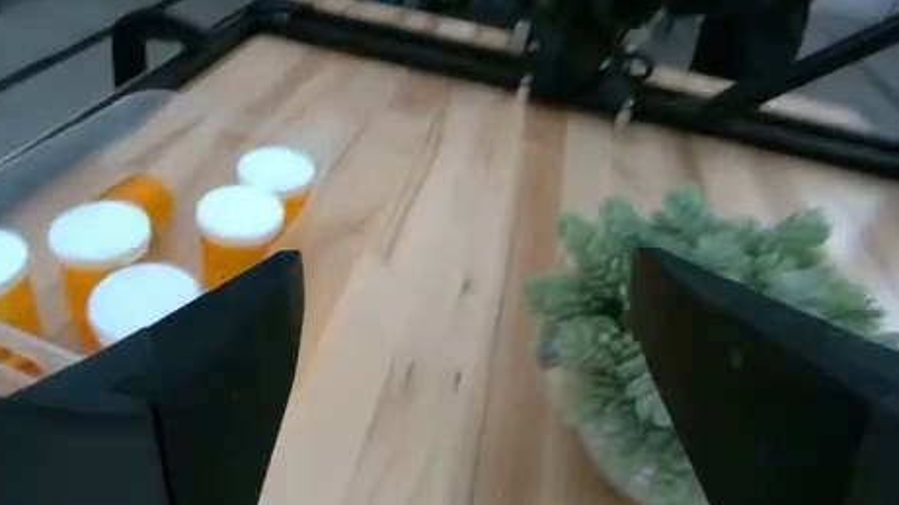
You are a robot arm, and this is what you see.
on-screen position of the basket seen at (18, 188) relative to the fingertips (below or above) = above
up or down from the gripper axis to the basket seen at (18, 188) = down
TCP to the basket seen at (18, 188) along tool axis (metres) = 0.289
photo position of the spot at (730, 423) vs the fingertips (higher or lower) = lower
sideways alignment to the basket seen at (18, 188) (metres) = 0.276 to the left
